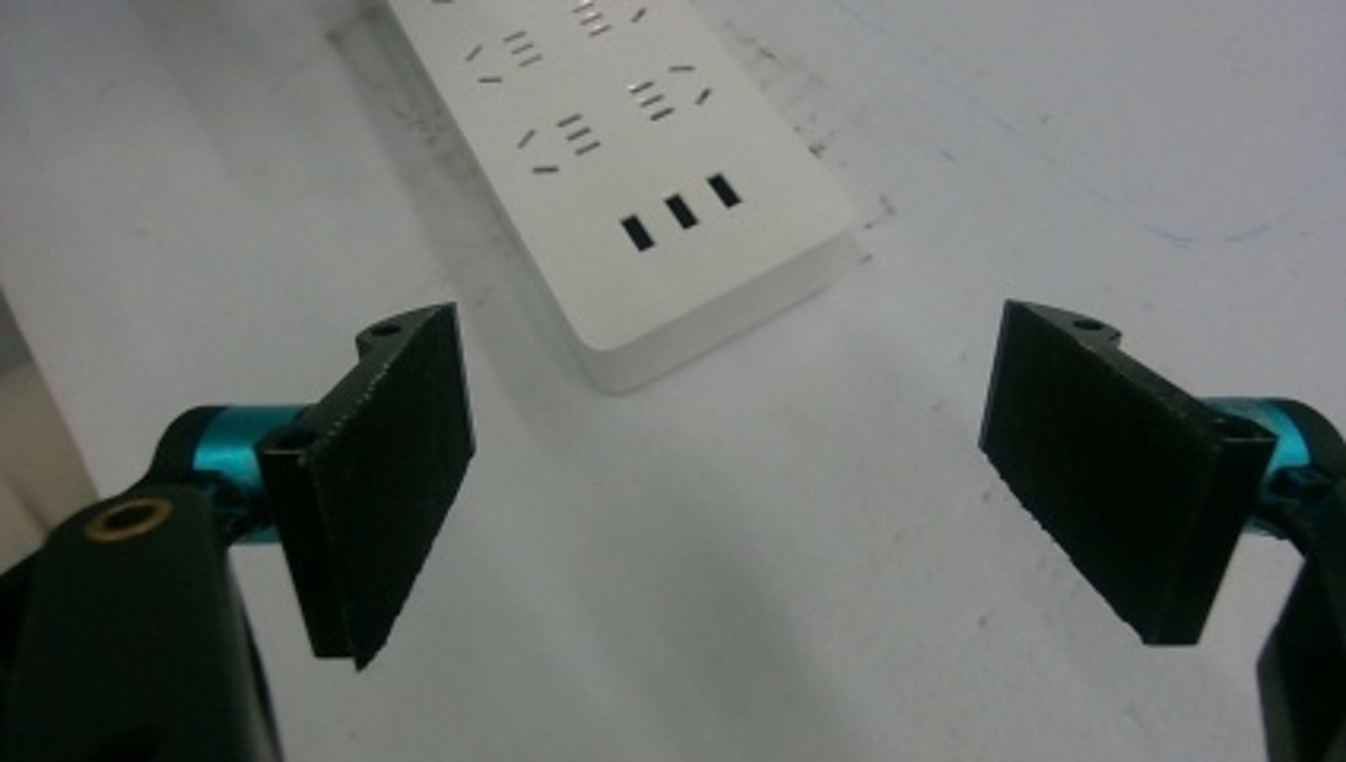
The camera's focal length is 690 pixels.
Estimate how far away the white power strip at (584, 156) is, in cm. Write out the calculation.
Real size ≈ 8.4 cm
Opposite edges: (500, 202), (740, 72)
Size in the image = √((740 − 500)² + (202 − 72)²) = 273 px
Depth = focal length × real size / size in the image = 690 × 8.4 / 273 = 21.2 cm
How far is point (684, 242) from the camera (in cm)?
19.0
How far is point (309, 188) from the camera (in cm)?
24.1
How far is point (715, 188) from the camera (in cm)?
19.7
